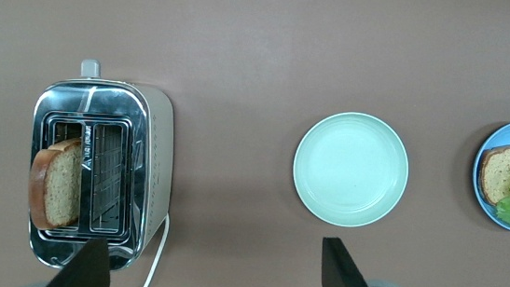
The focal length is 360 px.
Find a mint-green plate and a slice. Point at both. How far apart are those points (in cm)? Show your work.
Mint-green plate: pixel (351, 162), depth: about 63.5 cm
Slice: pixel (55, 173), depth: about 43.2 cm
Offset in the image plane: about 42.0 cm
Depth offset = 63.5 - 43.2 = 20.3 cm
Straight-line distance = sqrt(offset in the image plane^2 + depth offset^2) = sqrt(42.0^2 + 20.3^2) = 46.6 cm
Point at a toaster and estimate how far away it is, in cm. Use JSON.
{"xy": [121, 120], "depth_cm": 46.0}
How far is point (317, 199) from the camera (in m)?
0.64
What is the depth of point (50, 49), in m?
0.64
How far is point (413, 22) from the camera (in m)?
0.64
